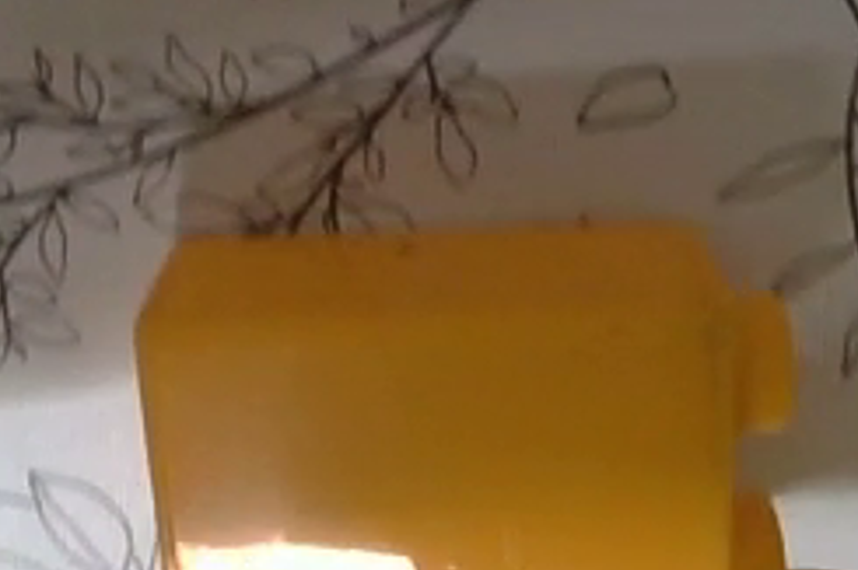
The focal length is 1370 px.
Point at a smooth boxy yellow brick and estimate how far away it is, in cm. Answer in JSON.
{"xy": [446, 452], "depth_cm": 9.0}
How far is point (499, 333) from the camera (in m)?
0.088
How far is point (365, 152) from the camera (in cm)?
10.0
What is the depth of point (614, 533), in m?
0.090
